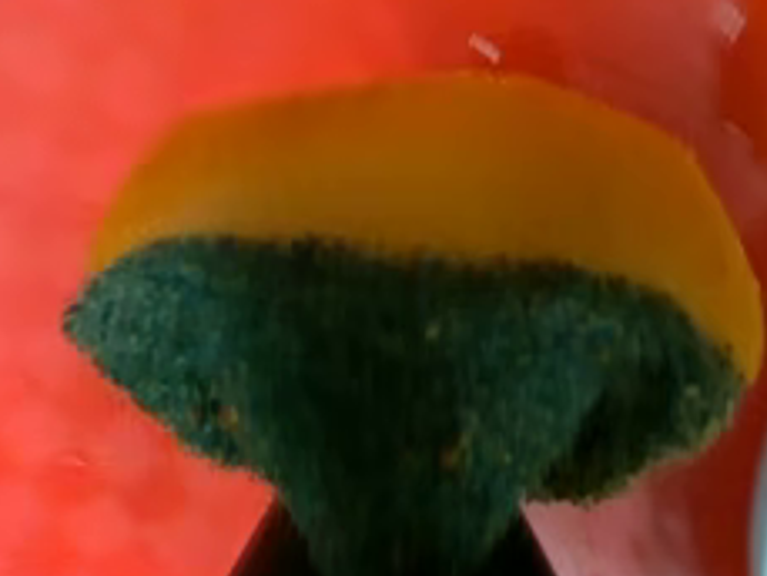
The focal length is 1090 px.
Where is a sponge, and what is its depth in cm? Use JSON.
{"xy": [423, 309], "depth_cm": 7.2}
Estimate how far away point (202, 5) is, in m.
0.200
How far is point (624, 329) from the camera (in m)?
0.074
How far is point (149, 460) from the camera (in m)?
0.219
